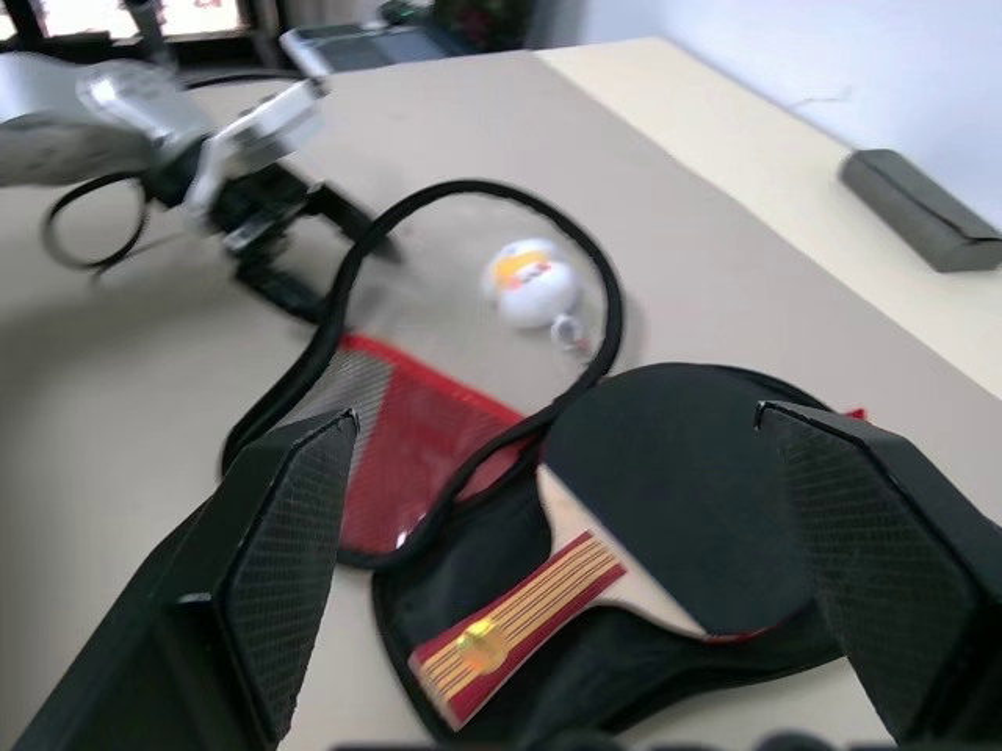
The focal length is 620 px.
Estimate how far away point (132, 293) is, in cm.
39.8
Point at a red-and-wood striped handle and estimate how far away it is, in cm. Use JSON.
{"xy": [464, 664], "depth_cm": 23.9}
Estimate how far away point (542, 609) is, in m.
0.258
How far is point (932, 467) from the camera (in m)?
0.074
